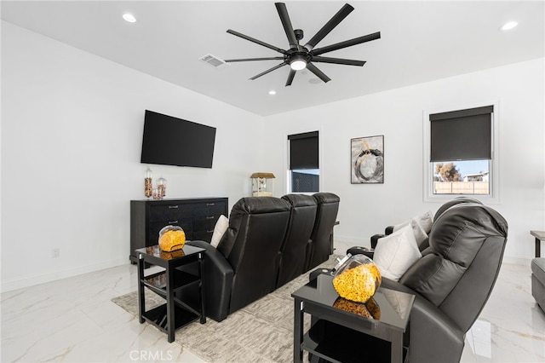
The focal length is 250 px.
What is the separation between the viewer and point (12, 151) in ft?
9.43

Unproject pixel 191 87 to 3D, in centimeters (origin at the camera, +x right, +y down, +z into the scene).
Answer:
(-150, -173, 469)

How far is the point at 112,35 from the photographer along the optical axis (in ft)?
10.1

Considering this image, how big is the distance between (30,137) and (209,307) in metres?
2.92

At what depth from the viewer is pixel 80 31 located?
3023 millimetres

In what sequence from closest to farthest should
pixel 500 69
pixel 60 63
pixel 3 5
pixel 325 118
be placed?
pixel 3 5 → pixel 60 63 → pixel 500 69 → pixel 325 118

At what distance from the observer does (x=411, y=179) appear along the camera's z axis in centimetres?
453

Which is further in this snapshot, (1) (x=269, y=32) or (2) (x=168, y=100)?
(2) (x=168, y=100)

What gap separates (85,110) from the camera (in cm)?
346

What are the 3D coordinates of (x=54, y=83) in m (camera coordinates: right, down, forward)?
(-2.73, -1.22, 3.19)

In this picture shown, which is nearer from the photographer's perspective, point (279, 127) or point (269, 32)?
point (269, 32)

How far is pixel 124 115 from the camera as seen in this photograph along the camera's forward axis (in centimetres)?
388

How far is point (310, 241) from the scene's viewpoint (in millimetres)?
3229

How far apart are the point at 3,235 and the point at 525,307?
5.45 meters

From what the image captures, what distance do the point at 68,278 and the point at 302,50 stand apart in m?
3.88

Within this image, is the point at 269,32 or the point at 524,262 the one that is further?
the point at 524,262

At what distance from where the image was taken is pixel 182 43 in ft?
10.6

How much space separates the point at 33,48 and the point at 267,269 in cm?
375

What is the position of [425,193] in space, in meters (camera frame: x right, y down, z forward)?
(2.63, 0.20, 4.38)

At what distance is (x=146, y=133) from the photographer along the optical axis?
158 inches

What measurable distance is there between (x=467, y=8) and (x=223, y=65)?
2.97 meters

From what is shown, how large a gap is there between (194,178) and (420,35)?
4131 mm

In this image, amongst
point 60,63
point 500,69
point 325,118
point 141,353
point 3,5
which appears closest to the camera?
point 141,353
